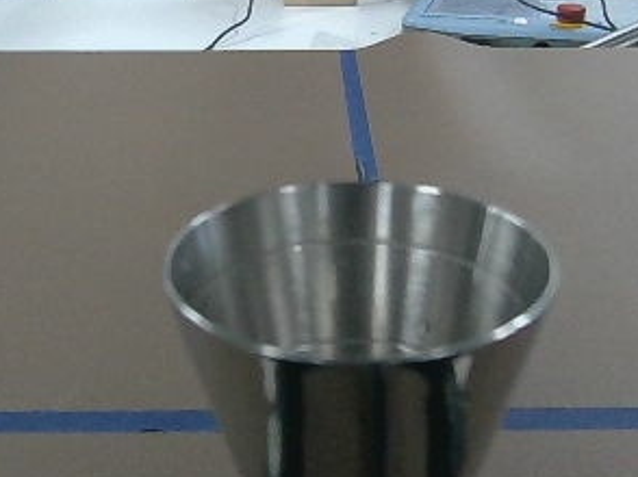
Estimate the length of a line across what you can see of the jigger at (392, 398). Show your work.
Real span ≈ 3.9 cm
Endpoints: (235, 463), (532, 341)
Span in pixels = √((532 − 235)² + (463 − 341)²) = 321 px
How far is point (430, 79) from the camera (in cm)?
60.0
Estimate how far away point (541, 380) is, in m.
0.30
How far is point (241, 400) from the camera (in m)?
0.11
